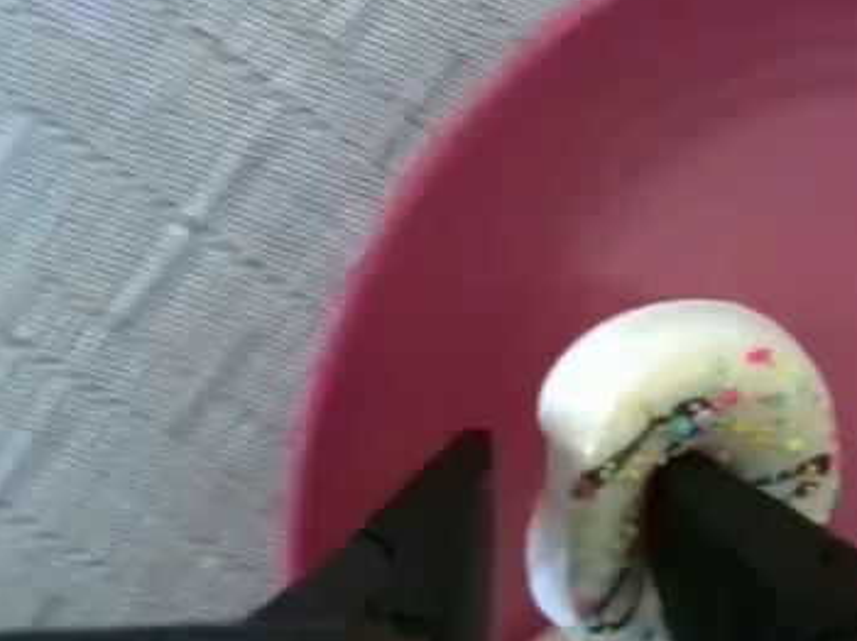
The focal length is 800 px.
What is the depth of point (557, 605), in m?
0.102
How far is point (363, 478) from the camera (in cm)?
11.5
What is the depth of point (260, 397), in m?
0.130
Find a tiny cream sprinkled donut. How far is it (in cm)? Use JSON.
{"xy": [689, 375], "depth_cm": 9.5}
